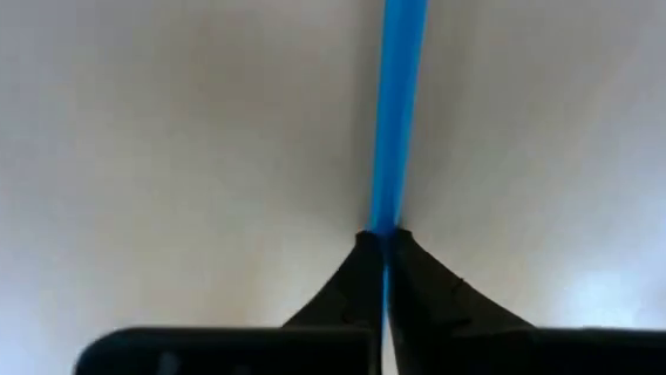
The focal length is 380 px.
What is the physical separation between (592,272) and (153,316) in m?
0.13

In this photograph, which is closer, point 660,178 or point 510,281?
point 660,178

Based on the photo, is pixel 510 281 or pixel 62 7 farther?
pixel 510 281

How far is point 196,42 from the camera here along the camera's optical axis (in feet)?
0.24

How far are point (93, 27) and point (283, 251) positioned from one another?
2.62 inches

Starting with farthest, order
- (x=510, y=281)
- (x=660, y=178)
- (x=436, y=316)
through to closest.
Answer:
(x=510, y=281) → (x=660, y=178) → (x=436, y=316)

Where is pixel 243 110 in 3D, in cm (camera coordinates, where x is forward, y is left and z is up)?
(8.2, 1.9, 1.6)

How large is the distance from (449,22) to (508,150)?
0.03 m

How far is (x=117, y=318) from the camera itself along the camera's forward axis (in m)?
0.13

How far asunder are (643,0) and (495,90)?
27 millimetres

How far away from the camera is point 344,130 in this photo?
83 millimetres

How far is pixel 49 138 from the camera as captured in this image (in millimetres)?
90

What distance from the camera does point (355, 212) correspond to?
9.6 centimetres

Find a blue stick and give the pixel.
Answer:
(401,100)

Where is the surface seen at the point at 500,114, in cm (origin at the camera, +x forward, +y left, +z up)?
(7.9, -3.5, 1.5)

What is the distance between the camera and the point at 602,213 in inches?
3.58

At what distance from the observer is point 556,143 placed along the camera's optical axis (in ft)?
0.27

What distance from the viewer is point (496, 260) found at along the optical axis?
10.4cm
